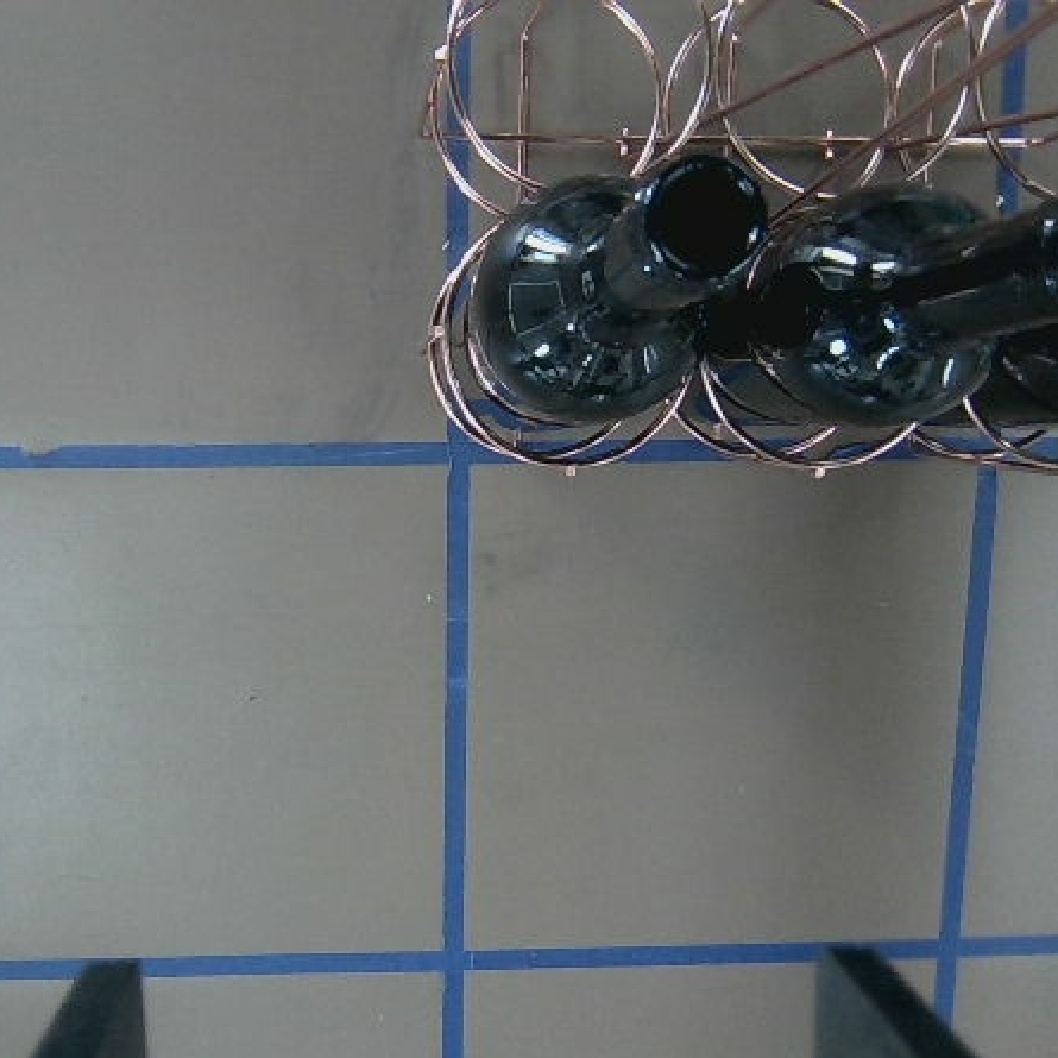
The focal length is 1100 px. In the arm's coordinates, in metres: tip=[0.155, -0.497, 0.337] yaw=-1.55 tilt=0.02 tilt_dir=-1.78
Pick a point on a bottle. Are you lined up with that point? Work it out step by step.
Bottle: pixel (593, 274)
Spot straight below the gripper: (405, 627)
Offset right in the picture: about 0.046 m
Offset up in the picture: about 0.121 m
Picture right, in the arm's axes = (cos(yaw), sin(yaw)) = (cos(-1.55), sin(-1.55)) = (0.021, -1.000)
Picture up, in the arm's axes = (-sin(yaw), cos(yaw)) = (1.000, 0.021)
Move = offset right * picture right + offset up * picture up = 0.046 * (0.021, -1.000) + 0.121 * (1.000, 0.021) = (0.122, -0.043) m
Goal = tip + move = (0.155, -0.497) + (0.122, -0.043) = (0.277, -0.540) m
Length of the move = sqrt(0.122^2 + (-0.043)^2) = 0.129 m
Lined up (within 0.02 m)? 0.129 >= 0.02, so no
